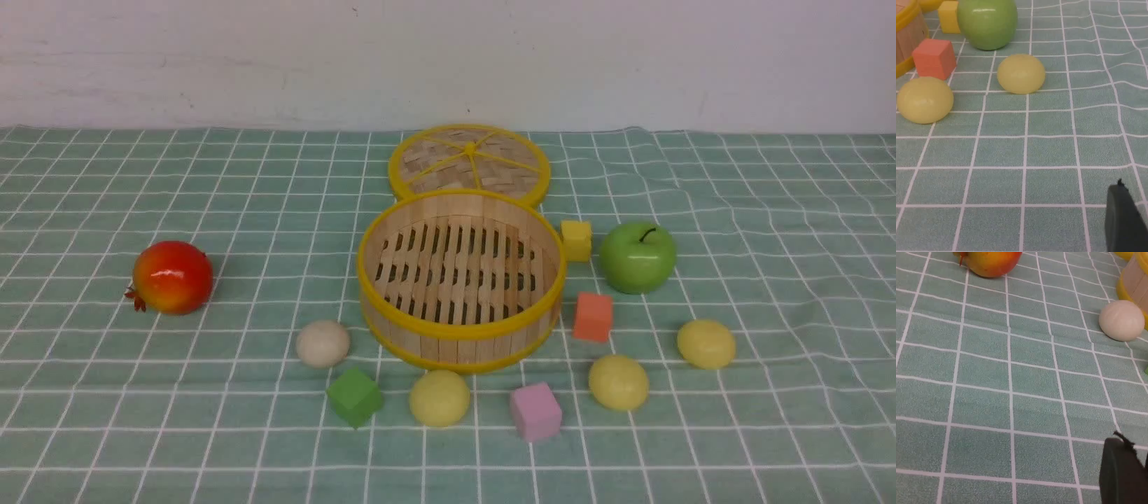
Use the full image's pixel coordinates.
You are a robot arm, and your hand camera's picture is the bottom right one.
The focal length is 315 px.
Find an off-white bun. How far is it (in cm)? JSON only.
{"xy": [1121, 320], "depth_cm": 35.6}
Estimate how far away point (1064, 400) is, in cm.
28.0
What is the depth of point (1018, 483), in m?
0.21
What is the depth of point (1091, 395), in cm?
29.4
